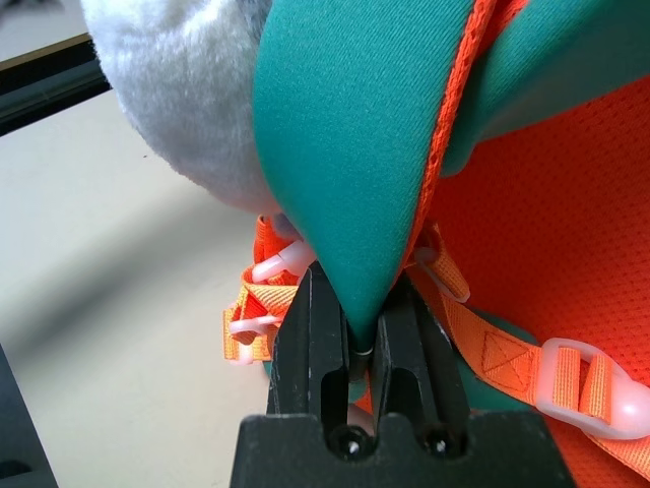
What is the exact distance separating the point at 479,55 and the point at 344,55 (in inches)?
0.93

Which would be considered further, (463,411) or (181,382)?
(181,382)

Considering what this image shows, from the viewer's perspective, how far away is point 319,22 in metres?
0.072

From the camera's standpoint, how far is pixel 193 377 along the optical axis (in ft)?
0.920

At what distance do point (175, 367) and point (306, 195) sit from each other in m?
0.246

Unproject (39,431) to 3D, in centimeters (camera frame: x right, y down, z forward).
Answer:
(-18.8, 12.7, 26.6)

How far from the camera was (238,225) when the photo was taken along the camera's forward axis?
1.309ft

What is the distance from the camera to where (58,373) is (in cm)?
30.1

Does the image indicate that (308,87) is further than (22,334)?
No

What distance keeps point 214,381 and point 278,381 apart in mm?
221

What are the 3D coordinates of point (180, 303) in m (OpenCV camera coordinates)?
(-0.115, 0.050, 0.335)

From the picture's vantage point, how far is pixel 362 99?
73mm

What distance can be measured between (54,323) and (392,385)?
355 mm

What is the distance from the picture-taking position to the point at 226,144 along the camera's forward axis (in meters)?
0.117

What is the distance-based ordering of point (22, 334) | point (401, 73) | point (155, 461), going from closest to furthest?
point (401, 73), point (155, 461), point (22, 334)

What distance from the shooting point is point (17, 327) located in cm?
34.3

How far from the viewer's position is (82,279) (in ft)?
1.234

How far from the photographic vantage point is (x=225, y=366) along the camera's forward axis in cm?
28.3

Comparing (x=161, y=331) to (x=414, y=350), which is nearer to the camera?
(x=414, y=350)

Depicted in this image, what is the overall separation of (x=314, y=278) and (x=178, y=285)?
0.912 ft

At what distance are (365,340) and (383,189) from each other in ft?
0.132

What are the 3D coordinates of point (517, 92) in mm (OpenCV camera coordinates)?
(36, -27, 70)

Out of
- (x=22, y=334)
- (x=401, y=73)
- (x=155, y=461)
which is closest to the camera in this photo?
(x=401, y=73)
